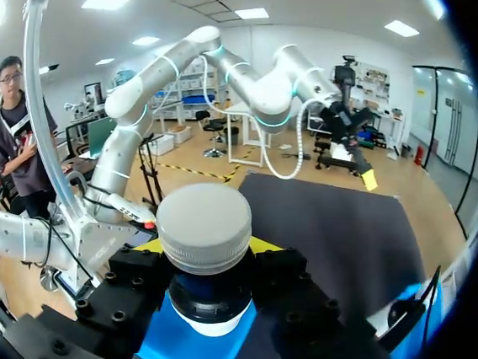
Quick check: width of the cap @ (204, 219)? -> 0.040 m
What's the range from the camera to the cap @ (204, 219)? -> 0.074 m
